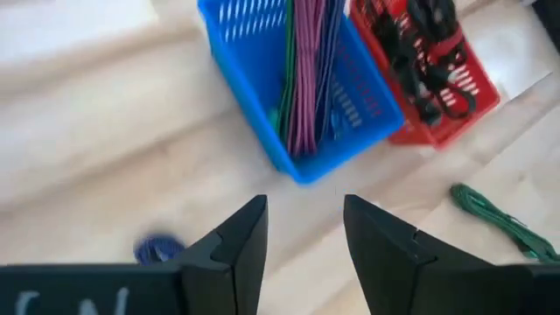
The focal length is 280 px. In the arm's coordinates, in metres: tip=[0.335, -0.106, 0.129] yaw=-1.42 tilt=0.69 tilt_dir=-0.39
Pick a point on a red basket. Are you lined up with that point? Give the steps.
Red basket: at (415, 134)
Spot straight below the gripper: (229, 218)
Gap right in the picture ~ 0.152 m
Gap up in the picture ~ 0.074 m
Picture right, in the arm's axes = (cos(yaw), sin(yaw)) = (cos(-1.42), sin(-1.42)) = (0.150, -0.989)
Picture up, in the arm's axes = (-sin(yaw), cos(yaw)) = (0.989, 0.150)
Move = gap right * picture right + gap up * picture up = 0.152 * (0.150, -0.989) + 0.074 * (0.989, 0.150) = (0.096, -0.139) m
Goal = tip + move = (0.335, -0.106) + (0.096, -0.139) = (0.431, -0.245) m
Length of the move = sqrt(0.096**2 + (-0.139)**2) = 0.169 m
Lined up (within 0.02 m)? 0.169 >= 0.02, so no
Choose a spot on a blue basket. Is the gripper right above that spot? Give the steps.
Blue basket: at (246, 22)
Spot straight below the gripper: (229, 218)
Gap right in the picture ~ -0.001 m
Gap up in the picture ~ 0.161 m
Picture right, in the arm's axes = (cos(yaw), sin(yaw)) = (cos(-1.42), sin(-1.42)) = (0.150, -0.989)
Picture up, in the arm's axes = (-sin(yaw), cos(yaw)) = (0.989, 0.150)
Move = gap right * picture right + gap up * picture up = -0.001 * (0.150, -0.989) + 0.161 * (0.989, 0.150) = (0.159, 0.025) m
Goal = tip + move = (0.335, -0.106) + (0.159, 0.025) = (0.494, -0.081) m
Length of the move = sqrt(0.159**2 + 0.025**2) = 0.161 m
Lined up (within 0.02 m)? 0.161 >= 0.02, so no
